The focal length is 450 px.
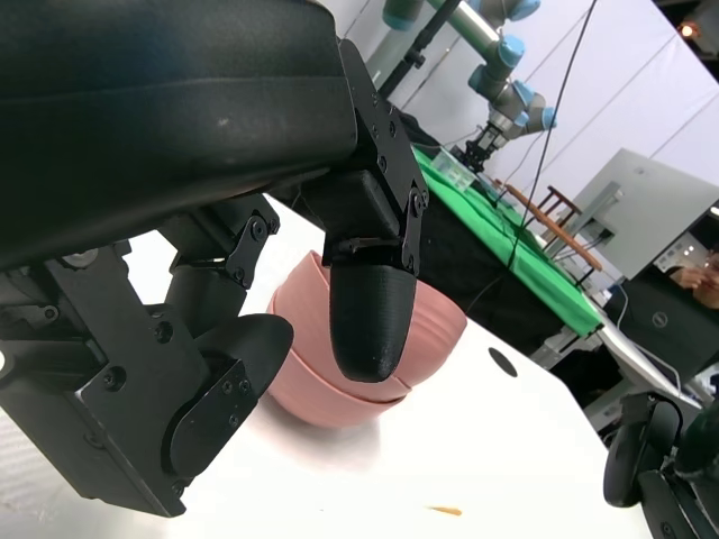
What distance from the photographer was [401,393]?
274mm

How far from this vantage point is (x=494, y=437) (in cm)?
46.6

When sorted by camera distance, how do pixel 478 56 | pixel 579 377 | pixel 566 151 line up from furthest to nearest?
1. pixel 566 151
2. pixel 478 56
3. pixel 579 377

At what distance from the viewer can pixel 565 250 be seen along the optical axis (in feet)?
4.908

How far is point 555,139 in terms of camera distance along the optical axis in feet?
6.687

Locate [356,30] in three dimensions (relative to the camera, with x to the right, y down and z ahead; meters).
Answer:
(-0.036, -0.967, 1.793)

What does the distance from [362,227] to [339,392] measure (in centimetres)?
15.5

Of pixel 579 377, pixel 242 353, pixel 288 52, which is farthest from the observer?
pixel 579 377

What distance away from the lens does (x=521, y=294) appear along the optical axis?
1.083 m

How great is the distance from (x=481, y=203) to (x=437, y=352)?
0.991m

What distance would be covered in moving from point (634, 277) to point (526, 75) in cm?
105.4

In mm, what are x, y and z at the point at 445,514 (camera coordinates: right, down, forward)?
(59, 181, 325)

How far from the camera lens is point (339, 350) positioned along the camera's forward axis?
131 millimetres

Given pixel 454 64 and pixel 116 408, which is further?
pixel 454 64

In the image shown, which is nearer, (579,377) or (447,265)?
(447,265)

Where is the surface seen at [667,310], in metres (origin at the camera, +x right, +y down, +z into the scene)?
(0.947, 0.129, 1.383)

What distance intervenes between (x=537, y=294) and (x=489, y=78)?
640mm

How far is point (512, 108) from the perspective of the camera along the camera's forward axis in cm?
132.0

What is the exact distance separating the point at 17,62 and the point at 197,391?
0.067 metres

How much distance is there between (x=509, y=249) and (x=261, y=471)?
89.8cm

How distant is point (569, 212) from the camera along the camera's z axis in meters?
1.429

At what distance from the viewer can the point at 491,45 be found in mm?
1217

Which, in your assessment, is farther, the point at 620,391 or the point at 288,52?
the point at 620,391
